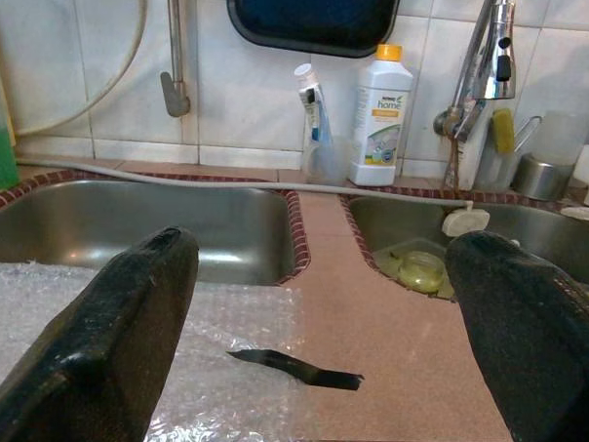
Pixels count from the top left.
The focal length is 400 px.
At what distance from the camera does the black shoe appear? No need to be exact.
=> I can't tell, because I don't see any black shoe.
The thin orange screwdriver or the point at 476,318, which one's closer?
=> This image doesn't seem to have a thin orange screwdriver in it.
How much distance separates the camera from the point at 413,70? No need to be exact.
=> Approximately 68 centimetres.
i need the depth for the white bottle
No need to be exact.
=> Maybe 63 centimetres.
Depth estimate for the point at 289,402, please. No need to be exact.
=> It's roughly 24 centimetres from the lens.
